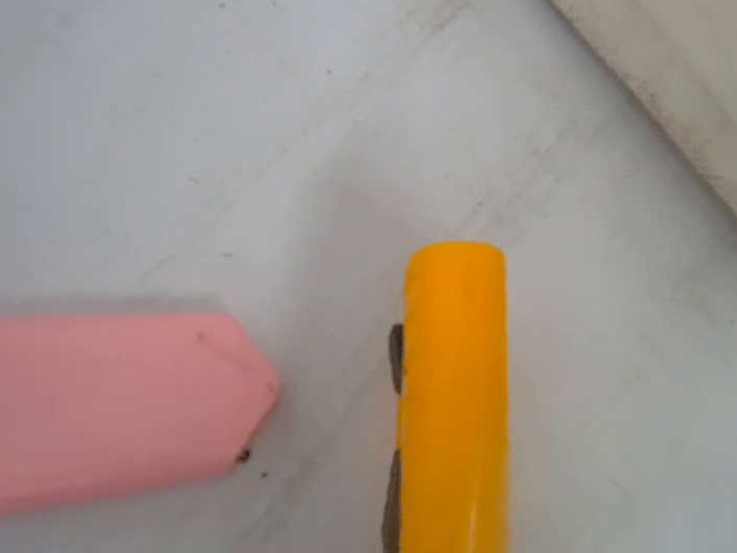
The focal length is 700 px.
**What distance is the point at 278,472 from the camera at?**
I'd estimate 4.5 inches.

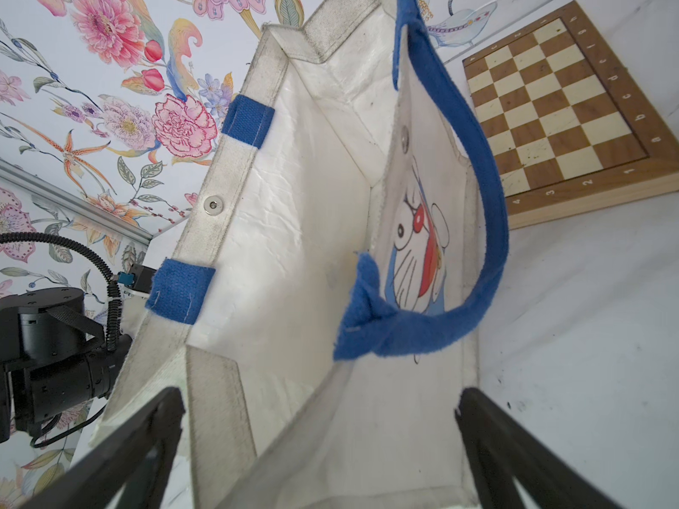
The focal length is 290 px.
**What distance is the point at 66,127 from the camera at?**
I'd estimate 22.6 inches.

